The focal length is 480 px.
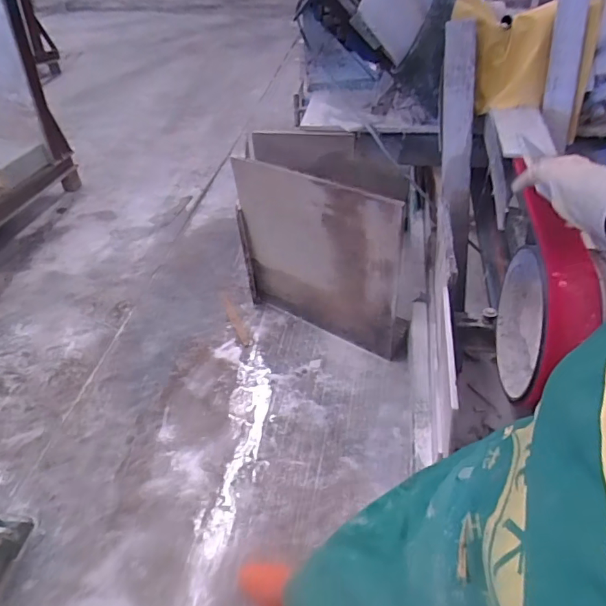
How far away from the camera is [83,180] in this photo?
2.37 meters

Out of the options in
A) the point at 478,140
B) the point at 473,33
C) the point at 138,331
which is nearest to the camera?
the point at 473,33

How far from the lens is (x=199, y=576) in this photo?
109.3cm

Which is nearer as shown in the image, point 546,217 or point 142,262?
point 546,217

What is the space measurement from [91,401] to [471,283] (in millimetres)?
1346

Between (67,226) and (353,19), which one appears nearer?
(353,19)

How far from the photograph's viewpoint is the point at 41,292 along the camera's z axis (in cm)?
185.1

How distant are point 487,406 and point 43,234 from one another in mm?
1917

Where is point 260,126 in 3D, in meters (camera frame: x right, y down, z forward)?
(-0.246, -1.023, 2.778)

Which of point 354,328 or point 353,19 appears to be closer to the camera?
point 353,19

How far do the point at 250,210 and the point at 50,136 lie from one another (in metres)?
1.22

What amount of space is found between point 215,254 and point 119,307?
17.40 inches

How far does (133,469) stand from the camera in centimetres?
131.4

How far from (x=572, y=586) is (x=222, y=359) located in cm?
138.8

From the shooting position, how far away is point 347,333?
61.87 inches

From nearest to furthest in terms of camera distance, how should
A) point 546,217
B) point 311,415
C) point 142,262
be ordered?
point 546,217
point 311,415
point 142,262

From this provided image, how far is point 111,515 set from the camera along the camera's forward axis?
3.982ft

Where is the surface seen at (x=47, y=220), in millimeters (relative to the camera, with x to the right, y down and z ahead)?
(-1161, -375, 2176)

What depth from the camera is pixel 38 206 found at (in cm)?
218.6

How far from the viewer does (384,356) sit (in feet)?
4.99

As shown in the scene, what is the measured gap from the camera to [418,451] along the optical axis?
1.11 m

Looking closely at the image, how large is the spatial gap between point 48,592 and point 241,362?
0.76m

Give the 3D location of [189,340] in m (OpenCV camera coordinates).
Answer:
(-0.387, 0.129, 1.630)
